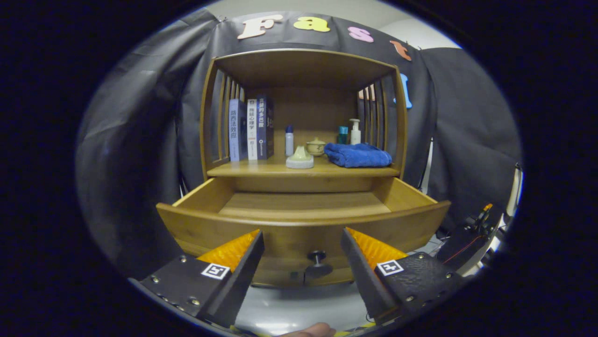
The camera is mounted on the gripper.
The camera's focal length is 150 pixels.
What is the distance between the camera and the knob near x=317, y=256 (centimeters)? 17.7
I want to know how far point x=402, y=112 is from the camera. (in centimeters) 32.6
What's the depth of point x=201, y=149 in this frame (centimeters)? 31.2
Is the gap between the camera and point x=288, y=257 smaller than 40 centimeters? Yep.
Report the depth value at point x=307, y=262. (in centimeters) 18.9
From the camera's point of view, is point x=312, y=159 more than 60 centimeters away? Nope.
